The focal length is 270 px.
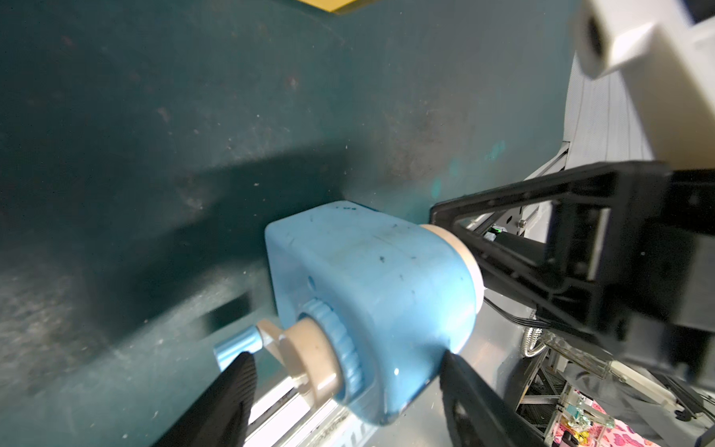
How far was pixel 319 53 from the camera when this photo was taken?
0.119 metres

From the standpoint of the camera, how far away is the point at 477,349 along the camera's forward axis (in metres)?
0.385

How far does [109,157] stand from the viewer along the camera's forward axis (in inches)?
3.24

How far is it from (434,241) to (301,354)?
6.1 cm

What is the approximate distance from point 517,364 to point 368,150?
2.156ft

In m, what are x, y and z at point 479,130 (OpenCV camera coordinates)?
(0.104, -0.075, 0.231)

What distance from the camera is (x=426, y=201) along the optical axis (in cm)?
20.5

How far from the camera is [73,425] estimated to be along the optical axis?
0.310ft

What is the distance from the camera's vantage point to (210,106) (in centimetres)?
9.7

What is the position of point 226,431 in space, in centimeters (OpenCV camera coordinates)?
(-3.9, 5.8, 7.9)

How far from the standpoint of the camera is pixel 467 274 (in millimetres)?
103

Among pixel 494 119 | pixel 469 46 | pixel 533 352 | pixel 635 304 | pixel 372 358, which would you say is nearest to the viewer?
pixel 372 358

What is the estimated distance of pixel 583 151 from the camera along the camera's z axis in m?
0.434

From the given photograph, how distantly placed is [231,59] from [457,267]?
112mm

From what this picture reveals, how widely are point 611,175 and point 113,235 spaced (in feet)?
0.625

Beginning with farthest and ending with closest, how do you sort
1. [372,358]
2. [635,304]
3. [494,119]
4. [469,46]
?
1. [494,119]
2. [469,46]
3. [635,304]
4. [372,358]

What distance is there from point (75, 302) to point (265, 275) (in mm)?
65

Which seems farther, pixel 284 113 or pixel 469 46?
pixel 469 46

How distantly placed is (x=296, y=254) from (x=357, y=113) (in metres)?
0.081

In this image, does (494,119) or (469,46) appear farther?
(494,119)

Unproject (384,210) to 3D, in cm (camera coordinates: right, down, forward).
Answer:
(1.8, -0.8, 17.6)

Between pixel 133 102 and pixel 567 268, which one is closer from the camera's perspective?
pixel 133 102

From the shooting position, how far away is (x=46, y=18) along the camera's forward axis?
0.219ft
